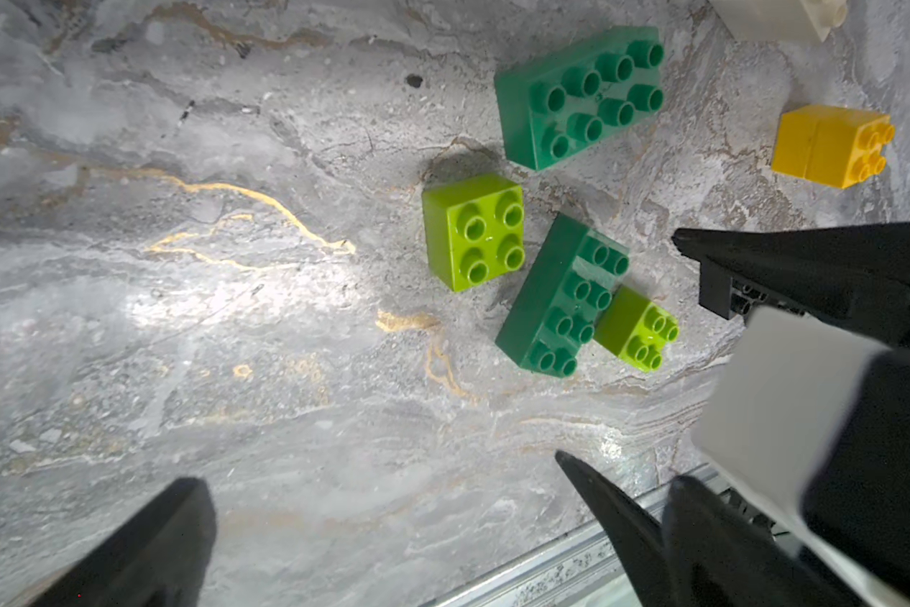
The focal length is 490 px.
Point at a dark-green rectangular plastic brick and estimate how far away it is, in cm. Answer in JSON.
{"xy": [576, 96], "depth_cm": 16.6}
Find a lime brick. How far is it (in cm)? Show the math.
Location: (633, 332)
Opposite edges: (619, 357), (654, 303)
Span in pixels = √((654 − 619)² + (357 − 303)²) = 64 px
Actual span ≈ 3.0 cm
Distance = focal length × actual span ÷ span in pixels = 490 × 3.0 ÷ 64 = 23.0 cm
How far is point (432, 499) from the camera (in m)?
0.233
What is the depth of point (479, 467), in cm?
24.2
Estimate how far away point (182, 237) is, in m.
0.140
